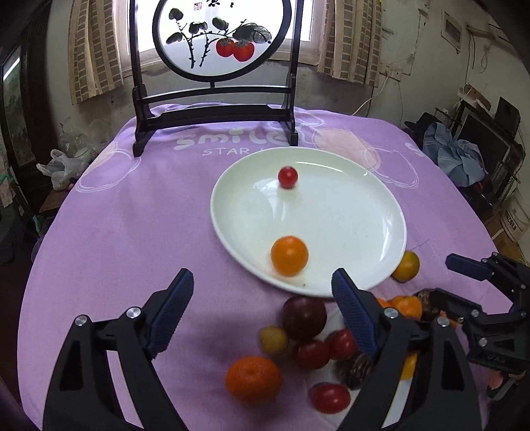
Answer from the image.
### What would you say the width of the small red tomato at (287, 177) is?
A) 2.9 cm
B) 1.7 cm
A)

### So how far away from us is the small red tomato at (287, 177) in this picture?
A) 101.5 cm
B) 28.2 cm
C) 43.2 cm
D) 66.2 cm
B)

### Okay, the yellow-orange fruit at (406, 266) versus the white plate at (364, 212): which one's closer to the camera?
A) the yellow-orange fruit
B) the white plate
A)

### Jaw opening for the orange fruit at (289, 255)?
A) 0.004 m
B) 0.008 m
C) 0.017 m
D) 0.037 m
D)

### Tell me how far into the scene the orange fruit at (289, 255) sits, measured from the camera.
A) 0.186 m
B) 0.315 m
A)

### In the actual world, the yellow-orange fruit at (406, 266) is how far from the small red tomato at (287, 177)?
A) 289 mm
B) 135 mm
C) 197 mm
C)

